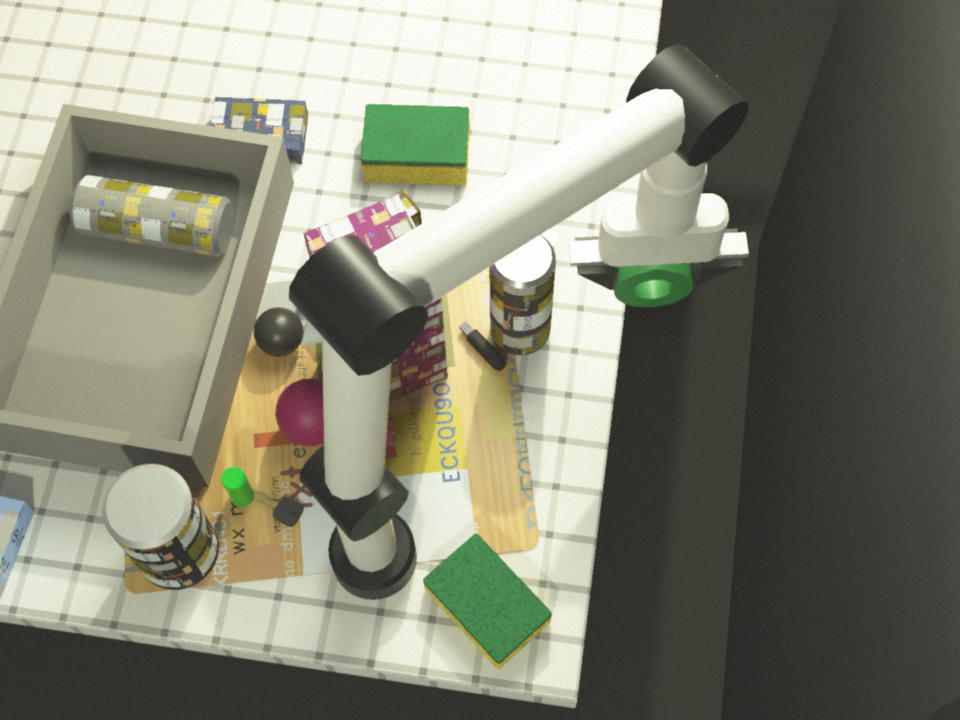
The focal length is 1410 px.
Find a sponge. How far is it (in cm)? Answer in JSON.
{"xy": [487, 600], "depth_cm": 110.4}
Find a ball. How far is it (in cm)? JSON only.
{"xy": [302, 412], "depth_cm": 114.1}
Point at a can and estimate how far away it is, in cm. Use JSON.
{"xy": [523, 297], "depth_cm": 111.5}
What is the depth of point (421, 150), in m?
1.263
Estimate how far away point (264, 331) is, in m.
1.189
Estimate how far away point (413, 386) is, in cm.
119.6
